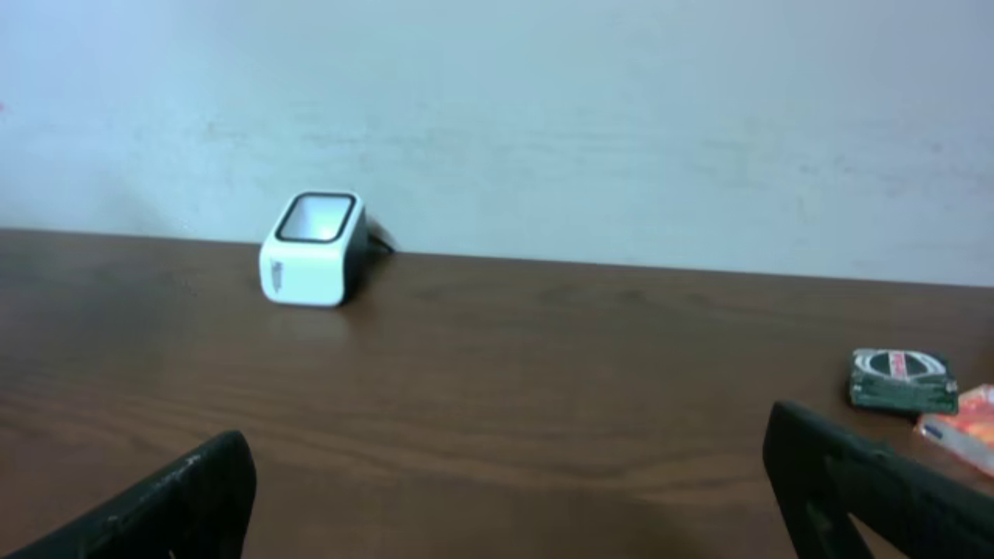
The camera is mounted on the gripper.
the green packet forward distance from tips along the gripper's pointing direction:
23.8 cm
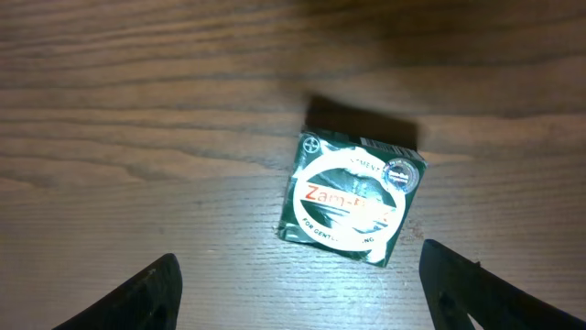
the green packet forward distance from tips along the gripper's pointing direction:
5.7 cm
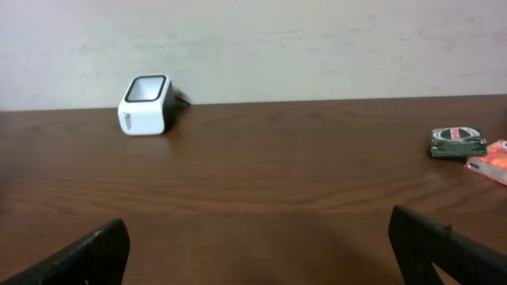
the green packet forward distance from tips along the gripper's pointing direction:
26.3 cm
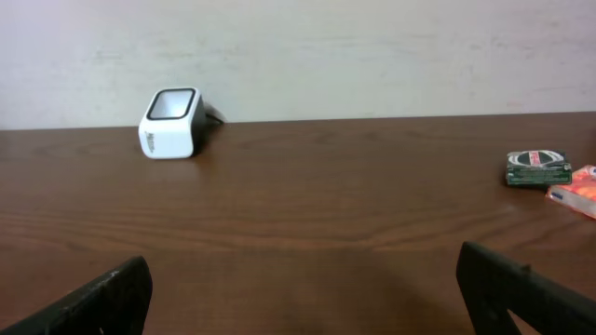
the green packet forward distance from tips along the gripper's pointing direction:
26.4 cm
